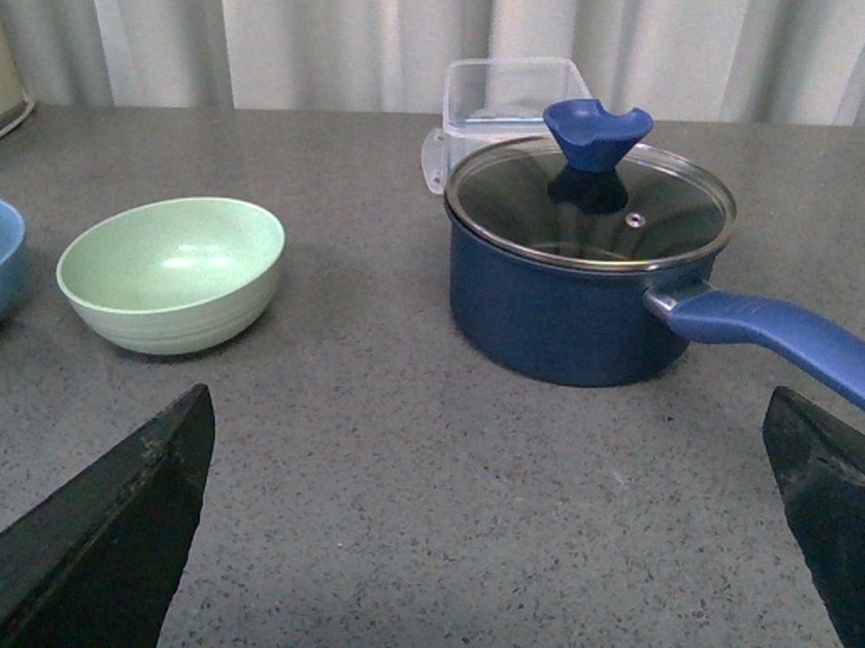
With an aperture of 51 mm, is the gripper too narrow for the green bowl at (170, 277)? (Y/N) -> Y
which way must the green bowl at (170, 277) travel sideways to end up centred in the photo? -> Right
